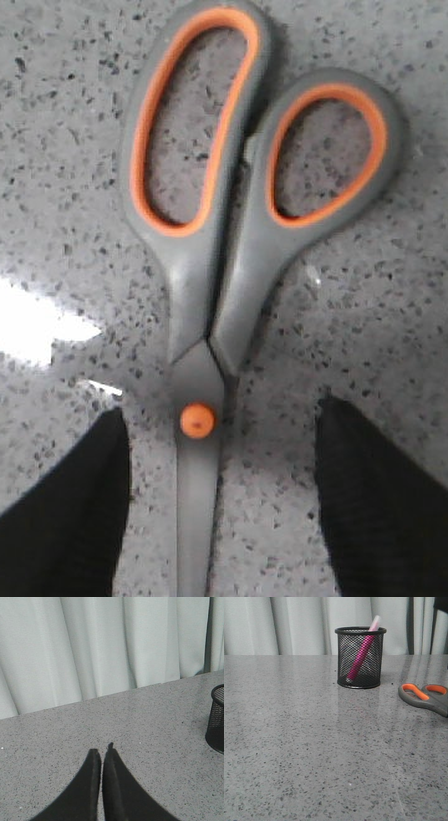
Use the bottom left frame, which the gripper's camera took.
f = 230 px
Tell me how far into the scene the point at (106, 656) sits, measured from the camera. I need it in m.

Around 0.547 metres.

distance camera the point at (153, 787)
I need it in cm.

Around 36.1 centimetres.

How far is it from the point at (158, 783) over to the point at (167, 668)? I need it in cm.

Around 34.8 centimetres.

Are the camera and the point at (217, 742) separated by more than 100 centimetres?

Nope.

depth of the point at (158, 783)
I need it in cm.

Around 36.5 centimetres.

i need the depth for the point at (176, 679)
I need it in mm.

Around 654 millimetres.

